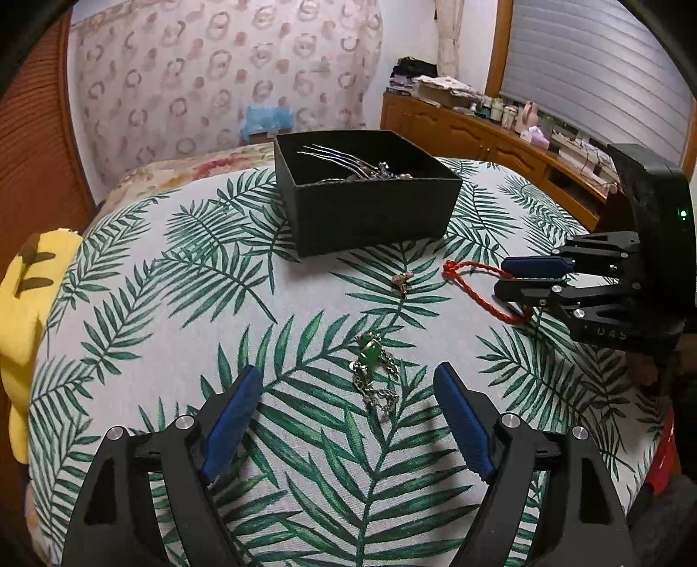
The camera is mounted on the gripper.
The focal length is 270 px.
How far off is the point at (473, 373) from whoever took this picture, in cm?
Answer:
13.7 centimetres.
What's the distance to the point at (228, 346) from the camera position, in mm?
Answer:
137 millimetres.
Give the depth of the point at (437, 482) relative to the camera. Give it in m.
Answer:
0.098 metres.
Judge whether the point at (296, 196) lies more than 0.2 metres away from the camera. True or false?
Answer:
False.
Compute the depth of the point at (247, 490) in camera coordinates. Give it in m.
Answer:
0.090 metres.
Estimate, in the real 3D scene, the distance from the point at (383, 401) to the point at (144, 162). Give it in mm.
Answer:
2216 millimetres.
